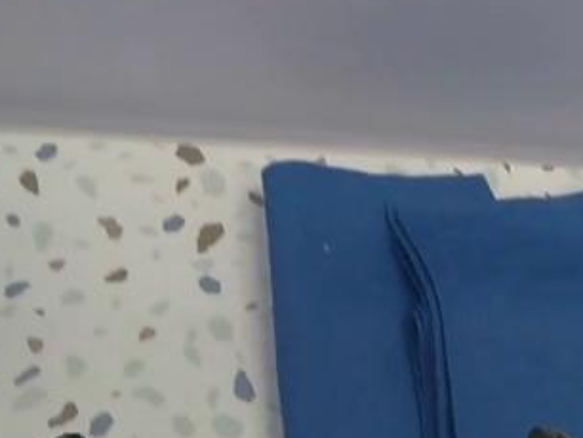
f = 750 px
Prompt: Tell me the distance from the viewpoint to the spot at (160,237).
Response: 20.0 in, roughly.

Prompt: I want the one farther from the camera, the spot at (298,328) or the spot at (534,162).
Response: It's the spot at (534,162).

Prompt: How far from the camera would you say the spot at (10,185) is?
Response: It's about 20.1 in away.

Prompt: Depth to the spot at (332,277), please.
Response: 19.3 in from the camera.

